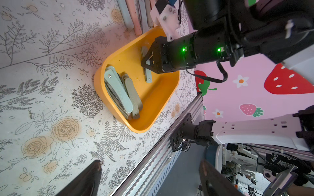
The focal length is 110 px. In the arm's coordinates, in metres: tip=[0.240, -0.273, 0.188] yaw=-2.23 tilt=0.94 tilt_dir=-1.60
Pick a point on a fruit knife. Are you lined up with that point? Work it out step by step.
Fruit knife: at (147, 75)
Going straight down, the gripper lands at: (85, 131)
Offset right in the picture ≈ 0.157 m
Offset up in the picture ≈ 0.129 m
Picture right, in the arm's axes = (cos(yaw), sin(yaw)) = (cos(-2.23), sin(-2.23)) = (-0.612, -0.790)
Picture up, in the arm's axes = (-sin(yaw), cos(yaw)) = (0.790, -0.612)
Move = offset right × picture right + offset up × picture up = 0.157 × (-0.612, -0.790) + 0.129 × (0.790, -0.612) = (0.006, -0.203) m
New position = tip + move = (0.240, -0.273) + (0.006, -0.203) = (0.246, -0.476) m
Length of the move = √(0.006² + (-0.203)²) = 0.203 m
Lined up (within 0.02 m)? 0.203 ≥ 0.02, so no
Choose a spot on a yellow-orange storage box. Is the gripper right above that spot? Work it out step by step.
Yellow-orange storage box: at (155, 98)
Going straight down, the gripper lands at: (85, 131)
Offset right in the picture ≈ 0.172 m
Offset up in the picture ≈ 0.067 m
Picture right, in the arm's axes = (cos(yaw), sin(yaw)) = (cos(-2.23), sin(-2.23)) = (-0.612, -0.790)
Picture up, in the arm's axes = (-sin(yaw), cos(yaw)) = (0.790, -0.612)
Move = offset right × picture right + offset up × picture up = 0.172 × (-0.612, -0.790) + 0.067 × (0.790, -0.612) = (-0.052, -0.177) m
New position = tip + move = (0.240, -0.273) + (-0.052, -0.177) = (0.188, -0.450) m
Length of the move = √((-0.052)² + (-0.177)²) = 0.184 m
Lined up (within 0.02 m)? 0.184 ≥ 0.02, so no
